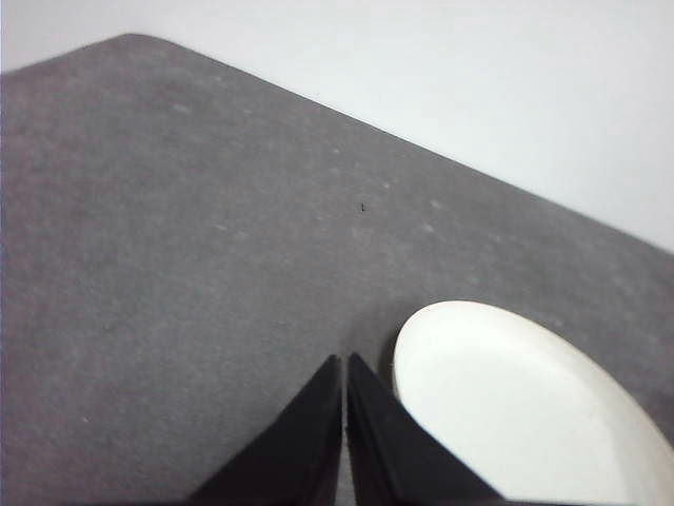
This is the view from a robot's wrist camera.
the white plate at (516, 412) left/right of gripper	Right
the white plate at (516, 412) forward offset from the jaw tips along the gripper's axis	15.9 cm
